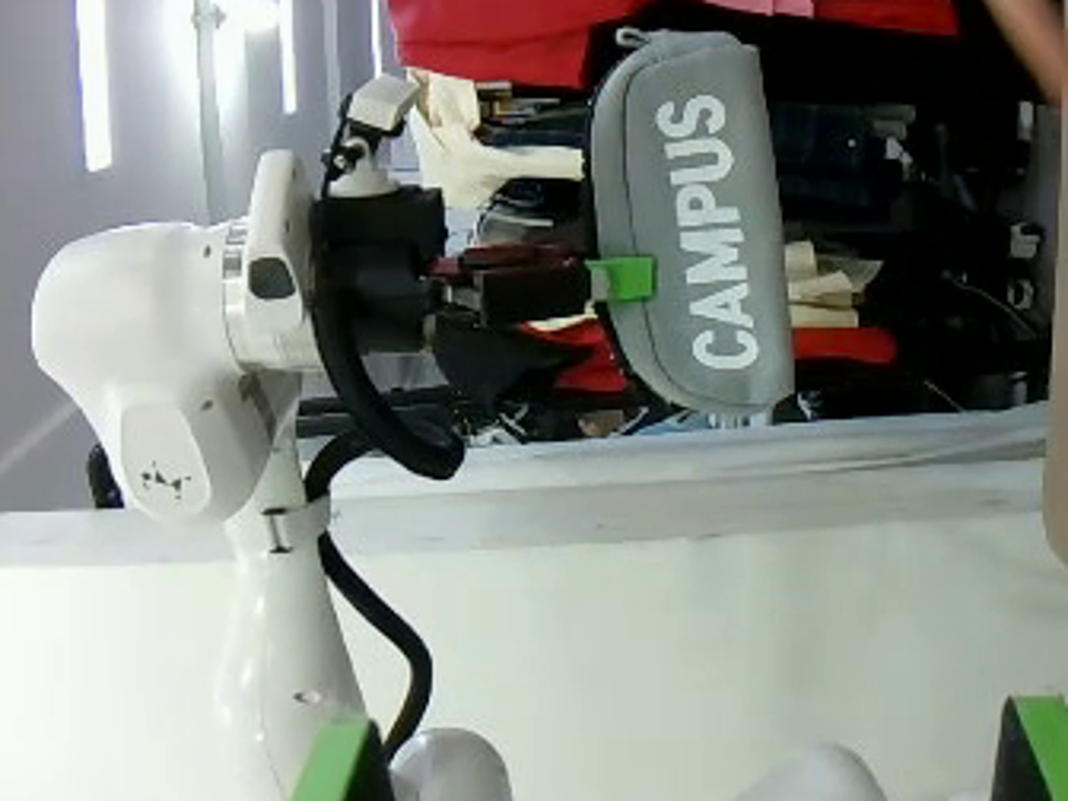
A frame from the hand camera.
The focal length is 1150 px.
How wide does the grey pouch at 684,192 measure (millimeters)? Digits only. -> 99
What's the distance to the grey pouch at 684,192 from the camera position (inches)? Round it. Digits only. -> 24
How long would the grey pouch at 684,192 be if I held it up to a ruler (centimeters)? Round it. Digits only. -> 20
